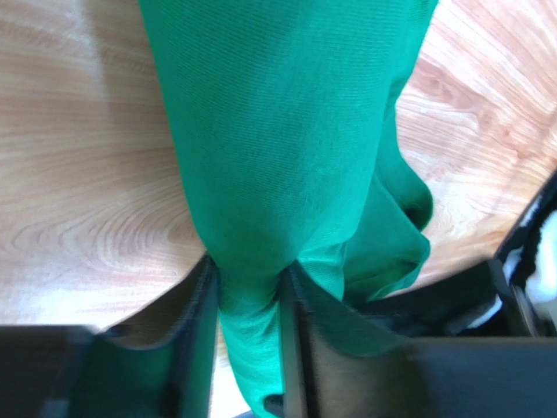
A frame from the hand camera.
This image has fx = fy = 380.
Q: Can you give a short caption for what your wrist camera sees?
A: Green fabric on a wood-grain surface
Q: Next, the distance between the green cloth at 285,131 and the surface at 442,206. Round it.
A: It's about 24 cm.
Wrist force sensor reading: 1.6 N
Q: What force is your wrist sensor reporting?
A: 1.6 N
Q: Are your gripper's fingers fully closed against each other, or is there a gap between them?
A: There is a gap between them, so the gripper is at least partly open.
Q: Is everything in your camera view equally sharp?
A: No, the parts nearest the camera along the bottom edge are blurry, while the middle of the view is sharper.
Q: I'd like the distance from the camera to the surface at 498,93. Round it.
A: It's roughly 26 cm from the lens.
